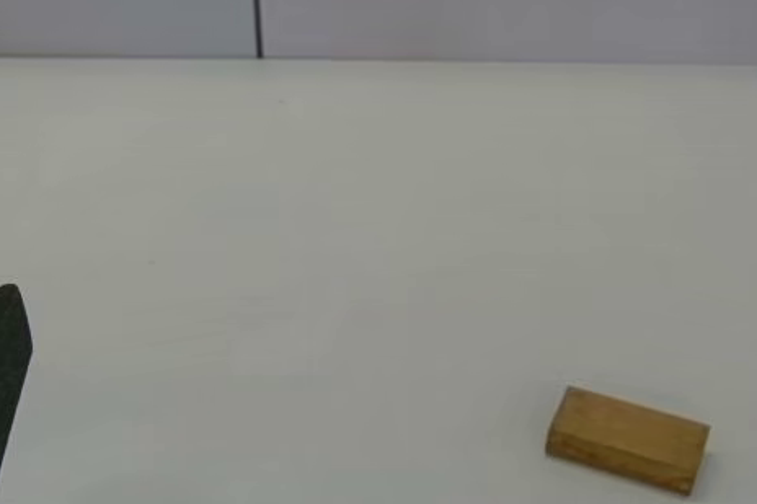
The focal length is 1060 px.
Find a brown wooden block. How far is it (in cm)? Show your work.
Position in the image: (617, 436)
Endpoints: (554, 418), (700, 460)
Size in pixels = √((700 - 554)² + (460 - 418)²) = 152 px
True size ≈ 5.8 cm
Depth = focal length × true size / size in pixels = 1060 × 5.8 / 152 = 40.4 cm
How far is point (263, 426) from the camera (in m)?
0.444
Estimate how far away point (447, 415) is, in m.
0.447
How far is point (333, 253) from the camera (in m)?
0.543
